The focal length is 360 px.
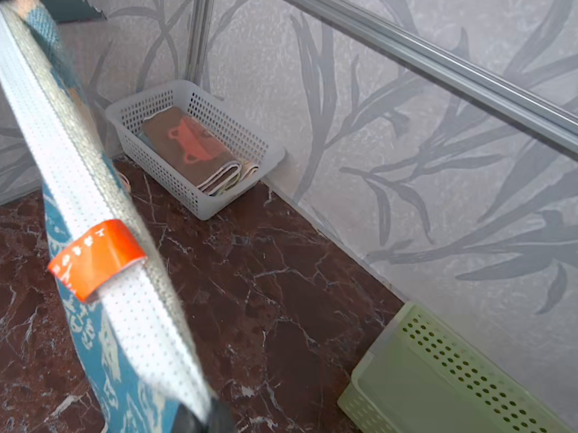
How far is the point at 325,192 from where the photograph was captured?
2.841 ft

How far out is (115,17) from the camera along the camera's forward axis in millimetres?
681

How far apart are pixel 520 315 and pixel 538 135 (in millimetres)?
292

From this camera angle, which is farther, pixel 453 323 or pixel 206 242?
pixel 453 323

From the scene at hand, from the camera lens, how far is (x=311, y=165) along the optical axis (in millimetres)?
860

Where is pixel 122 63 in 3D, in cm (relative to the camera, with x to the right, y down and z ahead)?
(-37.5, -32.4, 75.6)

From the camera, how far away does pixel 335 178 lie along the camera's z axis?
83.9 centimetres

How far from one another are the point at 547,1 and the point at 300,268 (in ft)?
1.679

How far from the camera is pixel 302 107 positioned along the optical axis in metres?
0.813

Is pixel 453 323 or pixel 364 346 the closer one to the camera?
pixel 364 346

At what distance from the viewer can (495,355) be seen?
2.596 feet

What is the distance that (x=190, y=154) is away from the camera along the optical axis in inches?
30.69

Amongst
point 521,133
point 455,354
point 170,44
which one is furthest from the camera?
point 170,44

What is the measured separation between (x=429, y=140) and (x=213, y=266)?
17.00 inches

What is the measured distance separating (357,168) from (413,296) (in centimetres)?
27.2

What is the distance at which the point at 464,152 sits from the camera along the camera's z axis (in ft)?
2.226

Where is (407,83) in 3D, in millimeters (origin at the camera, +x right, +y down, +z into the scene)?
(186, -211, 681)

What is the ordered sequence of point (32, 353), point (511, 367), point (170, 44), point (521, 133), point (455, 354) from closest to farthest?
point (32, 353)
point (521, 133)
point (455, 354)
point (511, 367)
point (170, 44)

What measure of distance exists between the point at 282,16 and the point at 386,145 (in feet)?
1.038

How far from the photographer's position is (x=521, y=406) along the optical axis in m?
0.665

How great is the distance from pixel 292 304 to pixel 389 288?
0.242m

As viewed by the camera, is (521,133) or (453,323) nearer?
(521,133)

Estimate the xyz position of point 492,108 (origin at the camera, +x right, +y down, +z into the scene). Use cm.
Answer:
(28.6, -15.1, 63.2)
